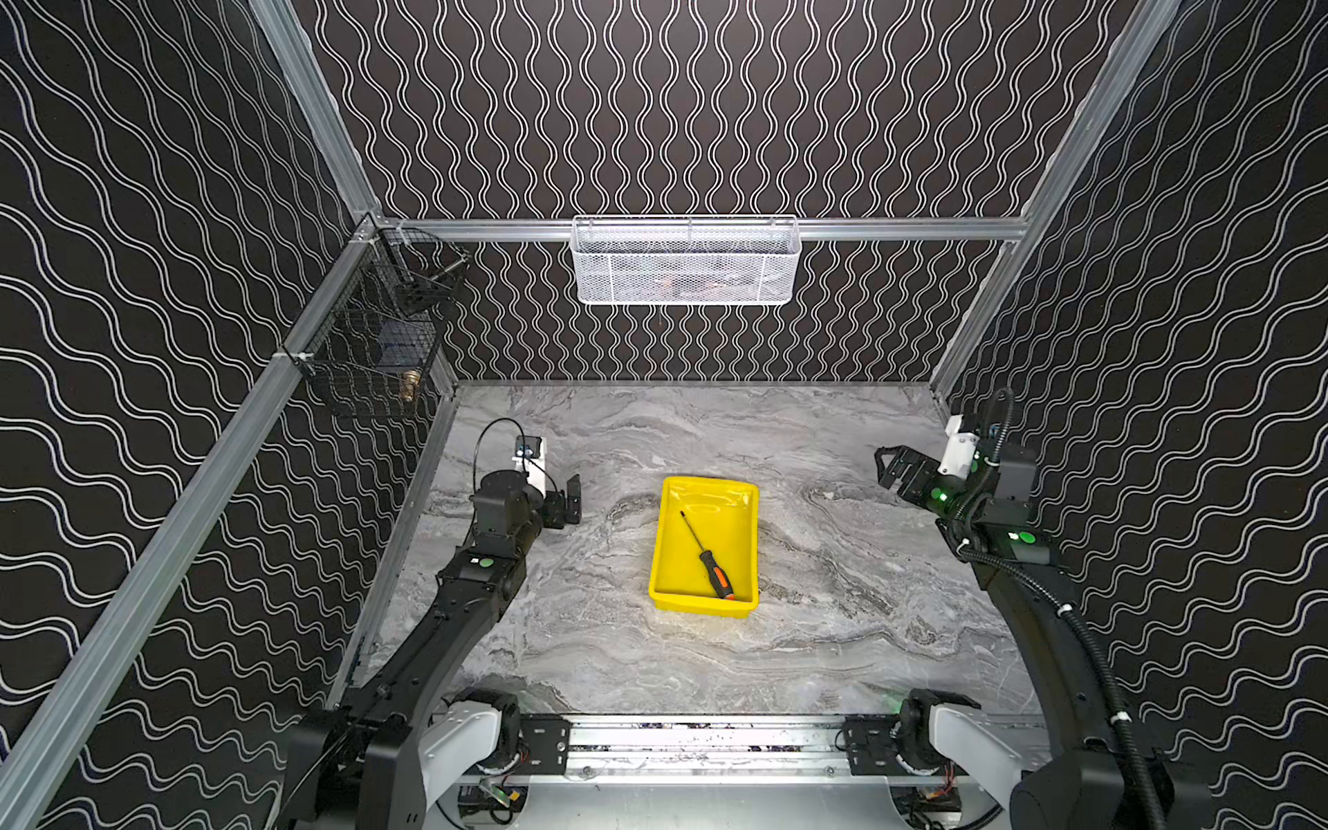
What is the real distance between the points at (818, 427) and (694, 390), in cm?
29.7
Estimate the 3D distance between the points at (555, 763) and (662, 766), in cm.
15.6
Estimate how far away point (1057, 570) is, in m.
0.524
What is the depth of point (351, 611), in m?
0.902
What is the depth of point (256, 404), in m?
0.660
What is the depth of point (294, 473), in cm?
75.7
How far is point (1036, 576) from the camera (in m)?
0.517
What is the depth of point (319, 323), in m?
0.762
